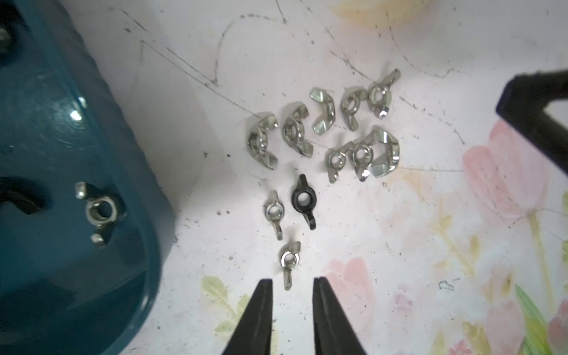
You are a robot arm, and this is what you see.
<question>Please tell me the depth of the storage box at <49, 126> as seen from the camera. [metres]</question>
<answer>about 0.151 m</answer>
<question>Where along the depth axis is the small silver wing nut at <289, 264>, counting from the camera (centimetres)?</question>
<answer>about 18.3 cm</answer>
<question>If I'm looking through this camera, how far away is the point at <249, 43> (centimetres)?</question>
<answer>about 16.8 cm</answer>
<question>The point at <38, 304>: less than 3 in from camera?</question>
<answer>no</answer>
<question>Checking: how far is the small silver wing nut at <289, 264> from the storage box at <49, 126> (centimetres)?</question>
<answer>about 18.8 cm</answer>
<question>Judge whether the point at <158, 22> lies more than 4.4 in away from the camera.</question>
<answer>yes</answer>
